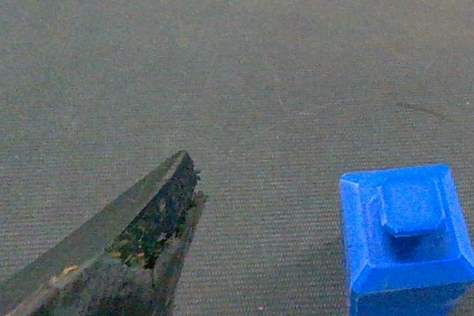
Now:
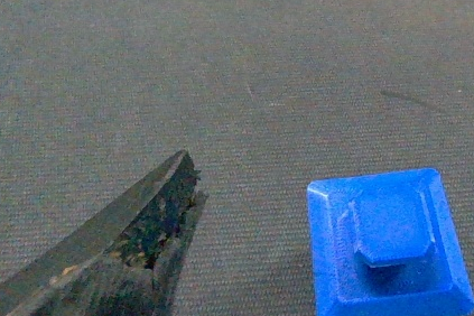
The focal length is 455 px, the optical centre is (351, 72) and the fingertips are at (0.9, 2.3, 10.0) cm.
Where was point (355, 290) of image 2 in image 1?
[382, 258]
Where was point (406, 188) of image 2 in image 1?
[422, 177]
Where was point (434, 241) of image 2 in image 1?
[445, 217]
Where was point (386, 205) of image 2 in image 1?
[406, 189]
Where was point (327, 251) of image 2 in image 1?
[358, 227]
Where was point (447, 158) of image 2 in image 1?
[457, 162]
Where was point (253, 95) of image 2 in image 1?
[284, 105]
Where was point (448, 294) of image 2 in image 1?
[457, 262]
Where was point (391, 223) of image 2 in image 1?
[411, 202]
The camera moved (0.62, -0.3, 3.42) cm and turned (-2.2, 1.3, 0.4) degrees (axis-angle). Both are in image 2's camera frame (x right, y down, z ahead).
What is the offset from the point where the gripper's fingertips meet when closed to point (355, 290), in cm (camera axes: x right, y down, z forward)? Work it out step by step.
In image 1: (382, 258)
Lens distortion: small
With the camera's turn undone = (382, 258) rotated by (2.2, -1.3, -0.4) degrees = (372, 238)
Shift in y = 238 - 290 = -52 px
Pixels from centre = 238 - 72 = 166 px
Depth = (focal length × move down - pixels from centre × move ahead) / shift = (455 × (-0.3) - 166 × 3.42) / (-52) = (-136.5 - 567.72) / (-52) = -704.22 / (-52) = 13.5 cm
Right of the camera = (x - centre x) × depth / focal length = (355 - 351) × 13.5 / 455 = 0.1 cm
Down from the camera = (y - centre y) × depth / focal length = (290 - 72) × 13.5 / 455 = 6.5 cm
From the fingertips = (right, down, depth) - fingertips = (0.1, 6.5, 13.5) - (0.9, 2.3, 10.0) = (-0.8, 4.2, 3.5) cm
Would the fingertips close on that exact spot? no
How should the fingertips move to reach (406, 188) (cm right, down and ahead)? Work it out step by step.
In image 1: (422, 177)
Lens distortion: small
With the camera's turn undone = (422, 177) rotated by (2.2, -1.3, -0.4) degrees = (412, 158)
Shift in y = 158 - 188 = -30 px
Pixels from centre = 158 - 72 = 86 px
Depth = (focal length × move down - pixels from centre × move ahead) / shift = (455 × (-0.3) - 86 × 3.42) / (-30) = (-136.5 - 294.12) / (-30) = -430.62 / (-30) = 14.4 cm
Right of the camera = (x - centre x) × depth / focal length = (406 - 351) × 14.4 / 455 = 1.7 cm
Down from the camera = (y - centre y) × depth / focal length = (188 - 72) × 14.4 / 455 = 3.7 cm
From the fingertips = (right, down, depth) - fingertips = (1.7, 3.7, 14.4) - (0.9, 2.3, 10.0) = (0.8, 1.4, 4.4) cm
Would the fingertips close on that exact spot? no
